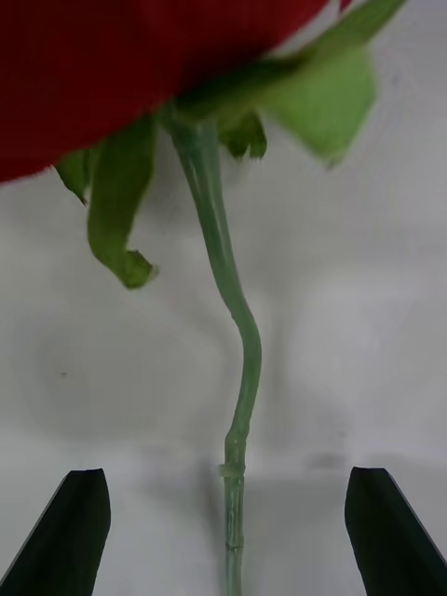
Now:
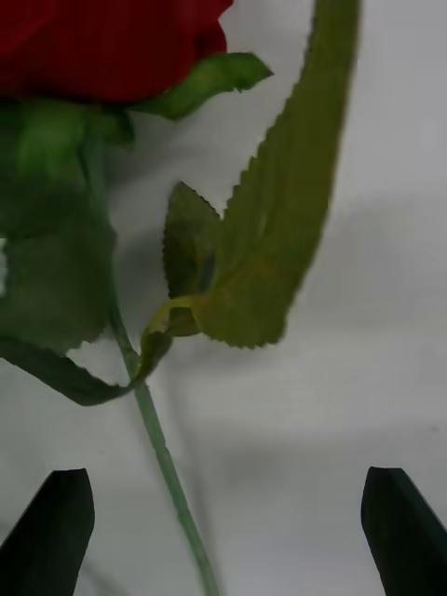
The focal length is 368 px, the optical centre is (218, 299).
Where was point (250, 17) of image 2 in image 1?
out of view
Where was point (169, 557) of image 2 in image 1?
out of view
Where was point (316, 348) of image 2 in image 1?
out of view
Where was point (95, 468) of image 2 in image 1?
out of view
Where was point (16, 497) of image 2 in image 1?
out of view
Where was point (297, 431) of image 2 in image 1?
out of view
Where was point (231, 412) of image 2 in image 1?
out of view
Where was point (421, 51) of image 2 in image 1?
out of view
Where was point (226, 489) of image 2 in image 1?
out of view
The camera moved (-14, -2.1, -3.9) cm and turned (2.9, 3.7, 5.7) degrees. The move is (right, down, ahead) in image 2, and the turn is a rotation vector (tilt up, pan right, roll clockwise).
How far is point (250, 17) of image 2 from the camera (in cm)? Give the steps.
In image 1: out of view, so can't triangulate
Depth by eye ≈ 10.8 cm
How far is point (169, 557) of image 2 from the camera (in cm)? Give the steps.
In image 1: out of view, so can't triangulate
Depth by eye ≈ 17.0 cm
